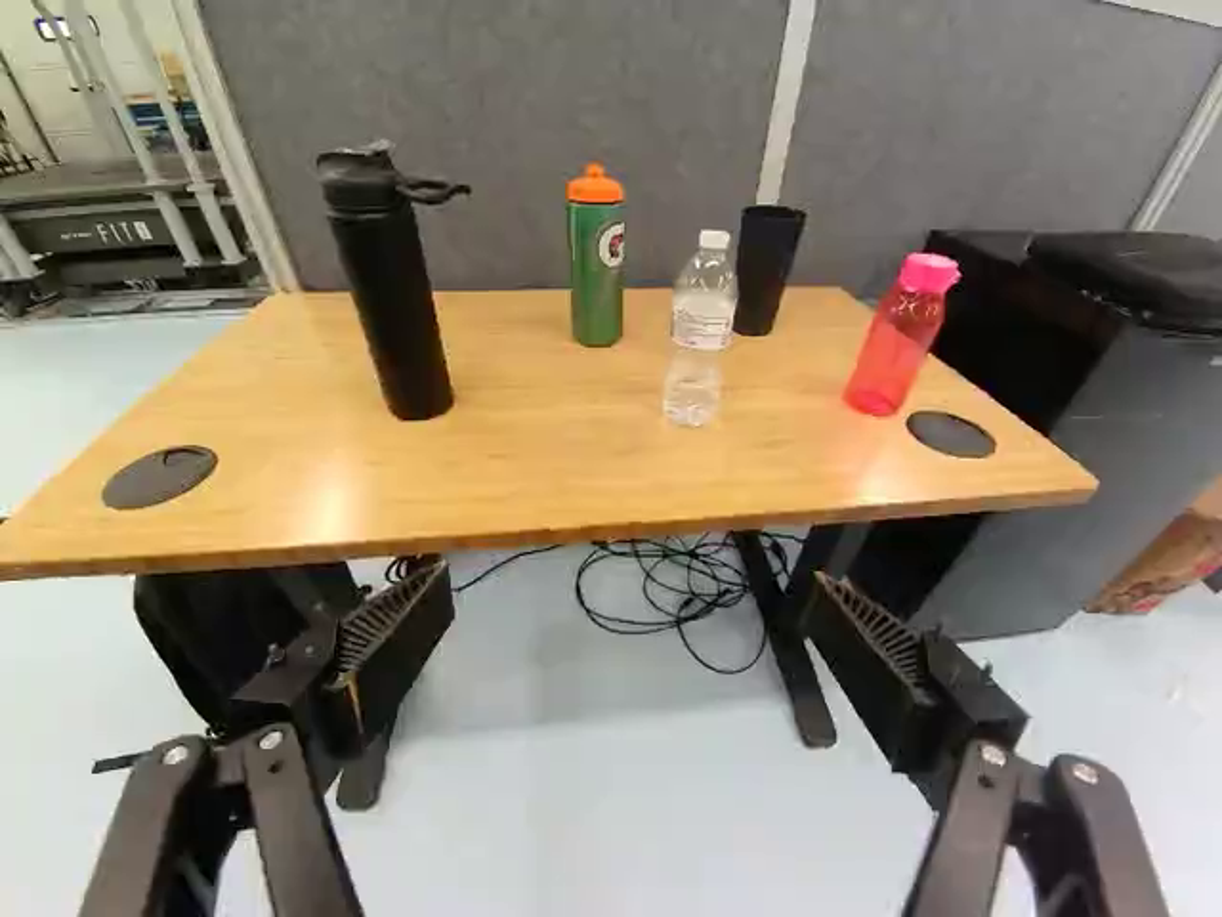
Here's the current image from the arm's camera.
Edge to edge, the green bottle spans seven centimetres.
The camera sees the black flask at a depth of forty-four centimetres.
